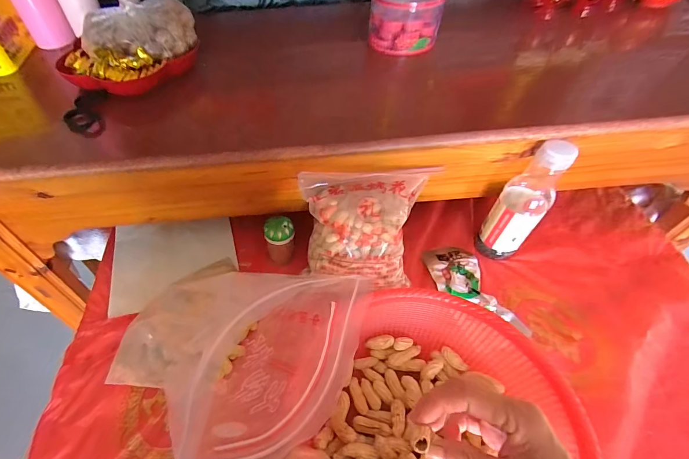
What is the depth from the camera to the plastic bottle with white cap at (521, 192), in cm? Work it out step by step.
Edge pixels: (570, 141), (481, 254)
Physical size across the line of sight: about 20.6 cm
Size in pixels = sqrt((570 - 481)^2 + (254 - 141)^2) = 144 px
Focal length: about 340 px
Depth = focal length * physical size / size in pixels = 340 * 20.6 / 144 = 48.6 cm
